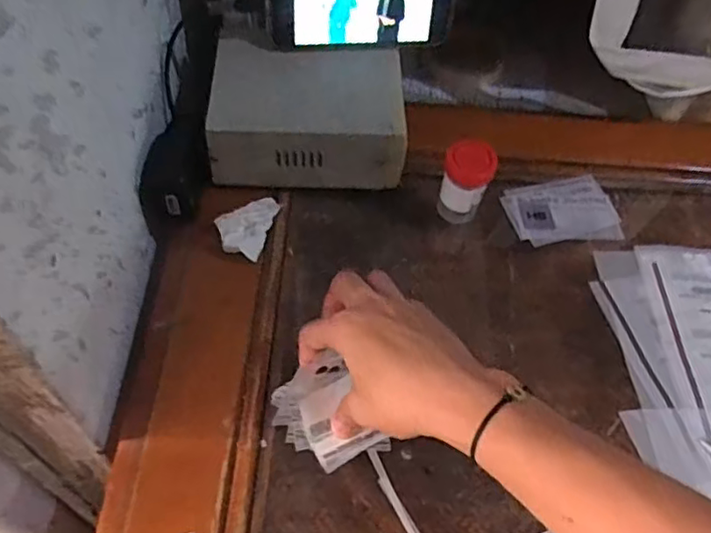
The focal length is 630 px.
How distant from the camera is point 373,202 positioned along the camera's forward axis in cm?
60.4

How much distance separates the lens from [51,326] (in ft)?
1.183

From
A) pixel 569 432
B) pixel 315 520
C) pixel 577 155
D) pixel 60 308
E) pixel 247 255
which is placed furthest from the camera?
pixel 577 155

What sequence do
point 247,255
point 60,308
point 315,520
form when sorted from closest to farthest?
point 60,308 < point 315,520 < point 247,255

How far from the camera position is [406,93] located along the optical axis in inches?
27.74

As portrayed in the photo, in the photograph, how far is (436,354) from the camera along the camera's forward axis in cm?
37.2

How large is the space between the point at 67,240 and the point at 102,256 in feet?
0.224

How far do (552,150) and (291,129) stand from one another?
281 millimetres

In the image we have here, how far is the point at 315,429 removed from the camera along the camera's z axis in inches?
18.00

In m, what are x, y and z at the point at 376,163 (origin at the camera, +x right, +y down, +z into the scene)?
(0.018, -0.091, 0.559)

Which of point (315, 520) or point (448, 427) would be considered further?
point (315, 520)

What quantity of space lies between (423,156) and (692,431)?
1.085ft

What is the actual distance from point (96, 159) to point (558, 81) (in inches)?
20.60

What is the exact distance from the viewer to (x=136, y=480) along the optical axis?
432mm

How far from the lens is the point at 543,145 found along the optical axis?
648 mm

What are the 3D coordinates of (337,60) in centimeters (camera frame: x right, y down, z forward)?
(-1.6, -18.6, 56.8)

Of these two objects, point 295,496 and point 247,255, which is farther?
point 247,255

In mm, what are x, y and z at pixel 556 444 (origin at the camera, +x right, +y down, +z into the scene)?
(100, 89, 320)

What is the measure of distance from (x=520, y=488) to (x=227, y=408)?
0.733 ft

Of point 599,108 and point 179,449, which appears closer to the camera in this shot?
point 179,449

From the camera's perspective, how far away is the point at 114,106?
0.445 m

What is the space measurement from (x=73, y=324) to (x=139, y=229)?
0.151 metres

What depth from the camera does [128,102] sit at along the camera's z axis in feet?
1.566
